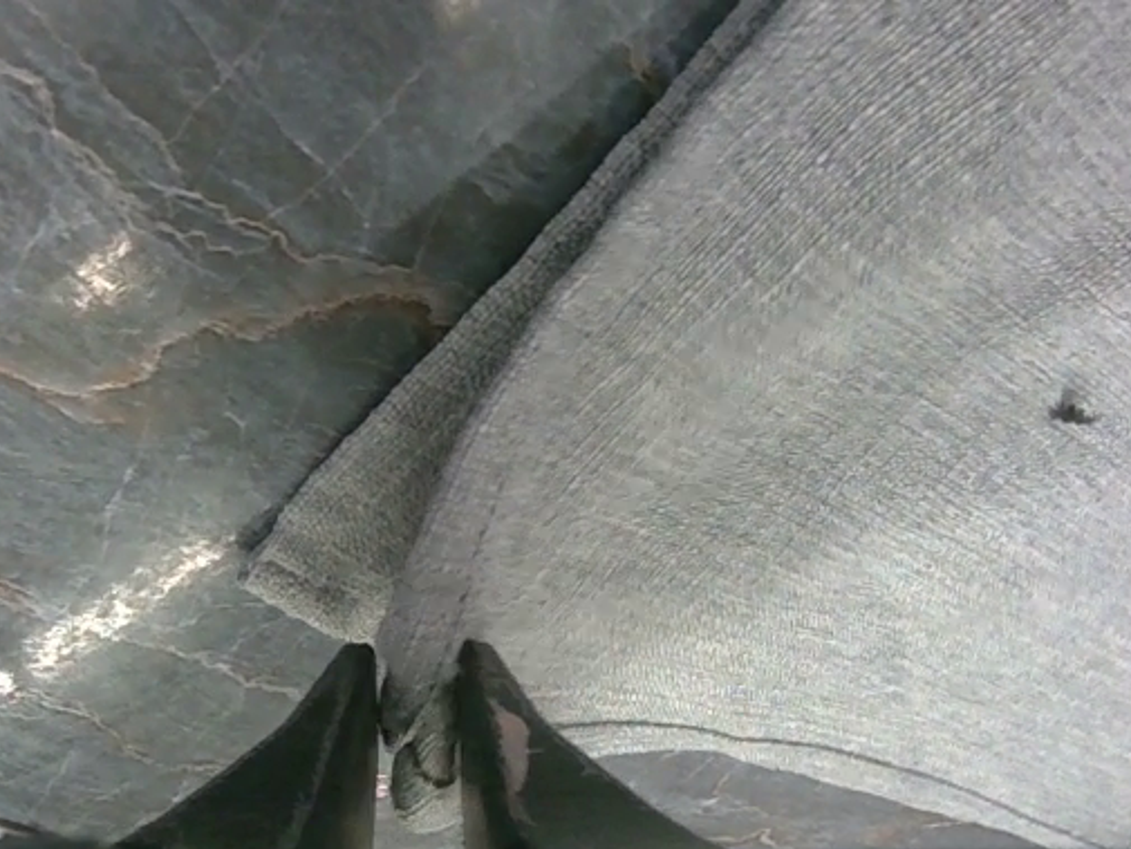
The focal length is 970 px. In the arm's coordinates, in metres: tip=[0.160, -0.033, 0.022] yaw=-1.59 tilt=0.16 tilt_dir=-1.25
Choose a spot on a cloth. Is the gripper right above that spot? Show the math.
Cloth: pixel (890, 527)
Going straight down, the gripper lands at: (407, 624)
Offset right in the image ≈ 0.084 m
Offset up in the image ≈ 0.002 m
Image right, in the arm's axes = (cos(yaw), sin(yaw)) = (cos(-1.59), sin(-1.59)) = (-0.019, -1.000)
Image up, in the arm's axes = (-sin(yaw), cos(yaw)) = (1.000, -0.019)
Move = offset right · image right + offset up · image up = 0.084 · (-0.019, -1.000) + 0.002 · (1.000, -0.019) = (0.000, -0.084) m
Goal = tip + move = (0.160, -0.033) + (0.000, -0.084) = (0.160, -0.117) m
Distance to move = √(0.000² + (-0.084)²) = 0.084 m
Lined up (within 0.02 m)? 0.084 ≥ 0.02, so no
